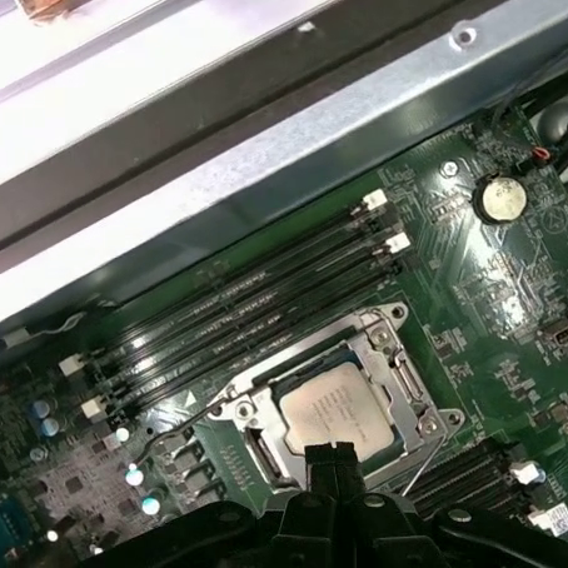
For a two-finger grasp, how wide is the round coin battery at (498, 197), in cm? Roughly 2.5 centimetres.
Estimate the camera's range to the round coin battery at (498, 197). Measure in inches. It's roughly 8.7 inches from the lens.
